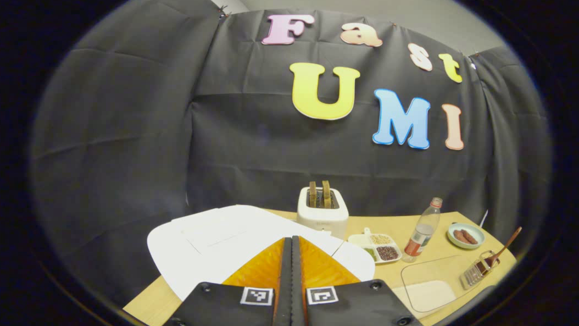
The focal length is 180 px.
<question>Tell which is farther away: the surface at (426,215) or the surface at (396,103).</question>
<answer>surface at (396,103)</answer>
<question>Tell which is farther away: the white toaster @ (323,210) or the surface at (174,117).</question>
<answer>surface at (174,117)</answer>
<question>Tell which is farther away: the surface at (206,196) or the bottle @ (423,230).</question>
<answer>surface at (206,196)</answer>
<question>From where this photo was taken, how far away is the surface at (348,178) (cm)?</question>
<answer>78.4</answer>
